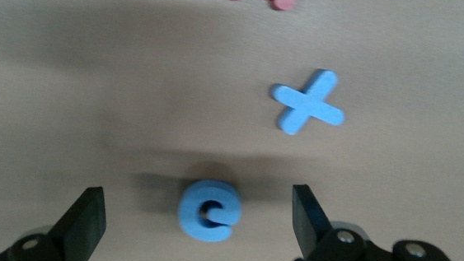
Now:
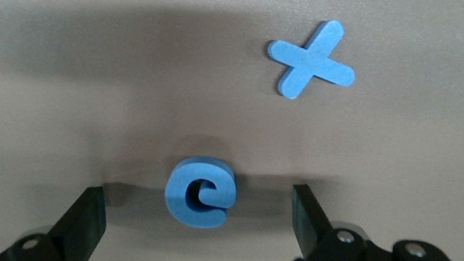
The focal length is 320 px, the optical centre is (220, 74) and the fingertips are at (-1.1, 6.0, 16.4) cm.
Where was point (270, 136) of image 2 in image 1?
[270, 163]
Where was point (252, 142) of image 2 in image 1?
[254, 168]
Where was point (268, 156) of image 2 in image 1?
[267, 179]
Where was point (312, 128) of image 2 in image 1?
[306, 157]
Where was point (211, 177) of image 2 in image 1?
[219, 199]
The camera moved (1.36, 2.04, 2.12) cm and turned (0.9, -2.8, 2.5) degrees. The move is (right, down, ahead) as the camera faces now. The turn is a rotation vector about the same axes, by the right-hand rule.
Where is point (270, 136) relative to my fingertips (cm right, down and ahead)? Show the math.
Match in image 1: (270, 163)
Lens distortion: small
Without the rotation = (270, 163) rotated by (-0.9, 2.8, -2.5) degrees = (290, 167)
Parallax in y = 167 - 136 = 31 px
Pixels from centre = 167 - 74 = 93 px
Depth = (focal length * move down - pixels from centre * move ahead) / parallax = (320 * 2.04 - 93 * 2.12) / 31 = (652.8 - 197.16) / 31 = 455.64 / 31 = 14.7 cm
Right of the camera = (x - centre x) * depth / focal length = (270 - 220) * 14.7 / 320 = 2.3 cm
Down from the camera = (y - centre y) * depth / focal length = (136 - 74) * 14.7 / 320 = 2.8 cm
Offset = (right, down, depth) - fingertips = (2.3, 2.8, 14.7) - (-1.1, 6.0, 16.4) = (3.4, -3.2, -1.7) cm
Between the fingers? no
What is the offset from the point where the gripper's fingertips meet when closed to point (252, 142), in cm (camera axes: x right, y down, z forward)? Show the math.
Match in image 1: (254, 168)
Lens distortion: small
Without the rotation = (254, 168) rotated by (-0.9, 2.8, -2.5) degrees = (274, 172)
Parallax in y = 172 - 142 = 30 px
Pixels from centre = 172 - 74 = 98 px
Depth = (focal length * move down - pixels from centre * move ahead) / parallax = (320 * 2.04 - 98 * 2.12) / 30 = (652.8 - 207.76) / 30 = 445.04 / 30 = 14.8 cm
Right of the camera = (x - centre x) * depth / focal length = (252 - 220) * 14.8 / 320 = 1.5 cm
Down from the camera = (y - centre y) * depth / focal length = (142 - 74) * 14.8 / 320 = 3.1 cm
Offset = (right, down, depth) - fingertips = (1.5, 3.1, 14.8) - (-1.1, 6.0, 16.4) = (2.6, -2.9, -1.6) cm
Between the fingers? no
